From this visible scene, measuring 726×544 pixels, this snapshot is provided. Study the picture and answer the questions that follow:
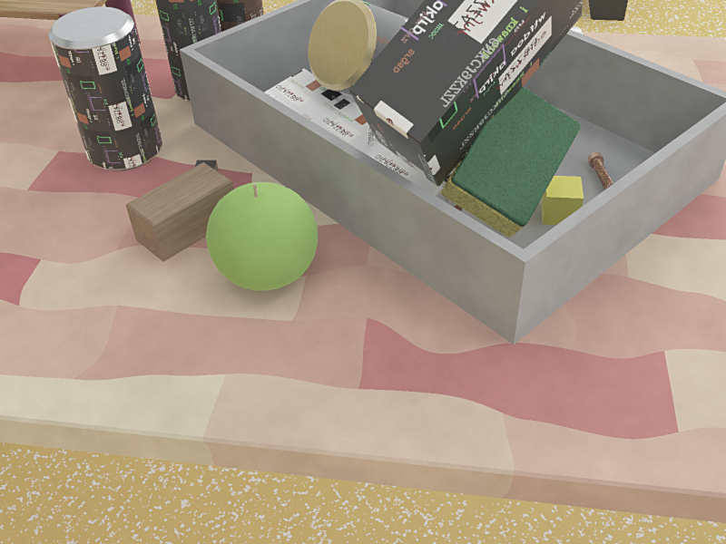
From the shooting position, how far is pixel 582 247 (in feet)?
1.780

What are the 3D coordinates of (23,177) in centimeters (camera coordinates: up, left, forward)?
(8.2, 29.3, 70.1)

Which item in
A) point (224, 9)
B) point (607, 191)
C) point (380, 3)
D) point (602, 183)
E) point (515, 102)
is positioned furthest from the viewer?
point (380, 3)

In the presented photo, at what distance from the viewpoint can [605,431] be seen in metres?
0.492

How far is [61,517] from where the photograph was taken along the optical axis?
1.238 m

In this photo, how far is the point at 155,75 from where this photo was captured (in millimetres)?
820

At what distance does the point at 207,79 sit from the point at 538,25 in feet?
0.958

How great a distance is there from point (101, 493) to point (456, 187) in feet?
3.051

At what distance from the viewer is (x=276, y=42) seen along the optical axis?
2.497ft

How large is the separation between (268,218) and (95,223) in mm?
186

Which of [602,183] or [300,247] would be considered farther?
[602,183]

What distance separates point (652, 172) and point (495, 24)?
0.155m

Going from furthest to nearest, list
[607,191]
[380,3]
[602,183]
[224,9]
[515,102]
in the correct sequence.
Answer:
[380,3], [224,9], [602,183], [515,102], [607,191]

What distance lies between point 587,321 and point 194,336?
0.270 m

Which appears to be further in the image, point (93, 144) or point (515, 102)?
point (93, 144)

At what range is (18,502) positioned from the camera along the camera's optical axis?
1.258 m

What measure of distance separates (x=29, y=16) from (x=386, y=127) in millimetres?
411

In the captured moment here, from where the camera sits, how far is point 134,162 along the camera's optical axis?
697 millimetres

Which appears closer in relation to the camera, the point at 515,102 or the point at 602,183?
the point at 515,102

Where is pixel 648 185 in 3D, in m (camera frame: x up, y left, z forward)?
(0.060, -0.199, 0.568)

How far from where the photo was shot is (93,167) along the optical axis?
0.708m

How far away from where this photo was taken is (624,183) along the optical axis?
0.546 m

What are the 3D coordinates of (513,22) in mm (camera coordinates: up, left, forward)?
(156, -94, 507)
